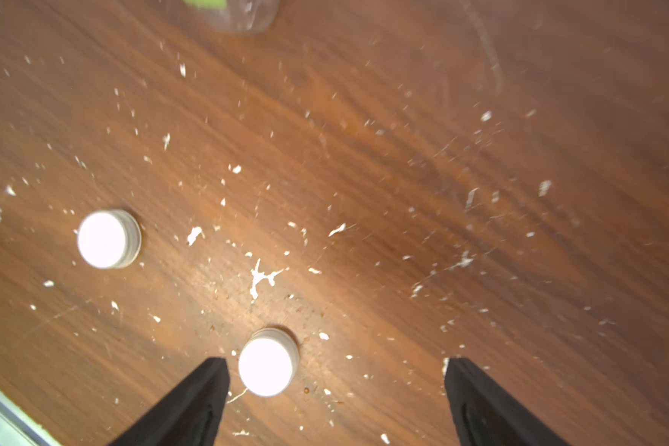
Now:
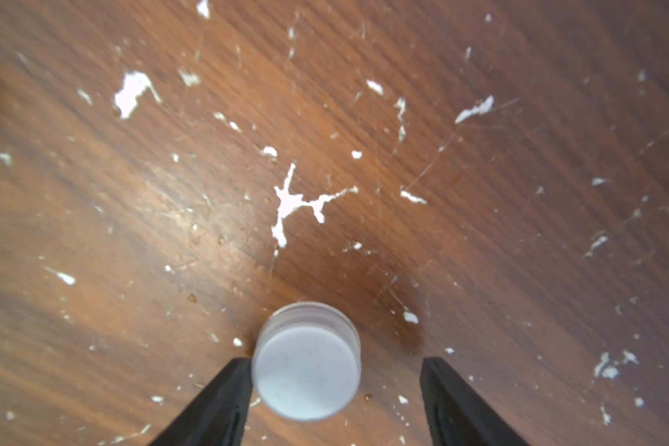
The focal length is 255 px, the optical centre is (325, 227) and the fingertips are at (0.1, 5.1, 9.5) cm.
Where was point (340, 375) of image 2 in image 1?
[282, 367]
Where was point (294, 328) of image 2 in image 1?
[257, 339]
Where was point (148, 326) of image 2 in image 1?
[190, 344]
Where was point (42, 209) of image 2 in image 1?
[152, 285]
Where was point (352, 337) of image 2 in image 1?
[290, 346]
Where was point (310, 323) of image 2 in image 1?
[266, 337]
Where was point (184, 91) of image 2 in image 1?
[214, 232]
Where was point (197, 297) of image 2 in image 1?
[215, 327]
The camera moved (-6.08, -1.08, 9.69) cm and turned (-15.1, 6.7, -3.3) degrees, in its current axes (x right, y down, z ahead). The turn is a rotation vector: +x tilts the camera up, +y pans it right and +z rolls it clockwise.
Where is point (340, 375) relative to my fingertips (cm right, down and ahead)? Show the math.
Same point in image 1: (282, 367)
Lens distortion: small
Corrected for the turn = (282, 367) rotated by (15.1, -6.7, 3.3) degrees = (251, 288)
Shift in x = 251 − 340 = -89 px
Pixels from centre = 251 − 325 = -74 px
Depth = (focal length × move right − pixels from centre × move ahead) ÷ shift = (255 × (-6.08) − (-74) × 9.69) ÷ (-89) = (-1550.4 − (-717.06)) ÷ (-89) = -833.34 ÷ (-89) = 9.4 cm
Right of the camera ≈ 0.6 cm
Down from the camera ≈ 5.1 cm
From the fingertips = (right, down, depth) − fingertips = (0.6, 5.1, 9.4) − (0.1, 5.1, 9.5) = (0.5, 0.0, -0.1) cm
If I closed now, would that point be between the fingertips? yes
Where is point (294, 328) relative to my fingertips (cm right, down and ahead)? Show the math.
Same point in image 1: (257, 339)
Lens distortion: small
Corrected for the turn = (257, 339) rotated by (15.1, -6.7, 3.3) degrees = (226, 264)
Shift in x = 226 − 294 = -68 px
Pixels from centre = 226 − 325 = -99 px
Depth = (focal length × move right − pixels from centre × move ahead) ÷ shift = (255 × (-6.08) − (-99) × 9.69) ÷ (-68) = (-1550.4 − (-959.31)) ÷ (-68) = -591.09 ÷ (-68) = 8.7 cm
Right of the camera ≈ -1.1 cm
Down from the camera ≈ 3.2 cm
From the fingertips = (right, down, depth) − fingertips = (-1.1, 3.2, 8.7) − (0.1, 5.1, 9.5) = (-1.2, -1.9, -0.8) cm
If I closed now, would that point be between the fingertips? no
